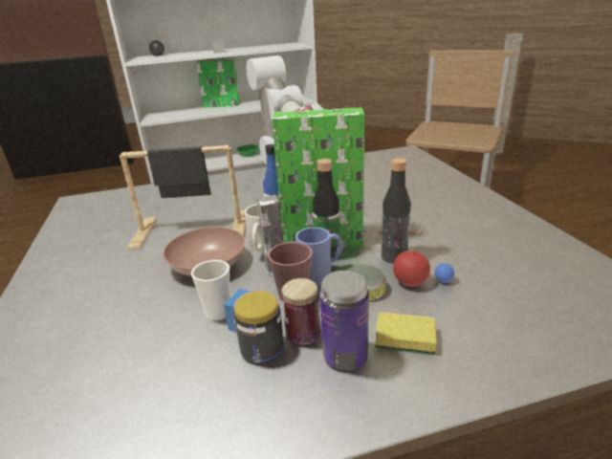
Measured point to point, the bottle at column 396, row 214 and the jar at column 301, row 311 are 13 in apart.
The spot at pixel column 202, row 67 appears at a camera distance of 75 in.
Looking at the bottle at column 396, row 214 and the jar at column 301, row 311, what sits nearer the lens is the jar.
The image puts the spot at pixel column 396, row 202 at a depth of 35 in.
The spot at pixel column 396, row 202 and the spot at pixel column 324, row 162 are 7 in apart.
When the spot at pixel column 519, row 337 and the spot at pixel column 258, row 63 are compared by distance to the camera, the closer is the spot at pixel column 519, row 337.
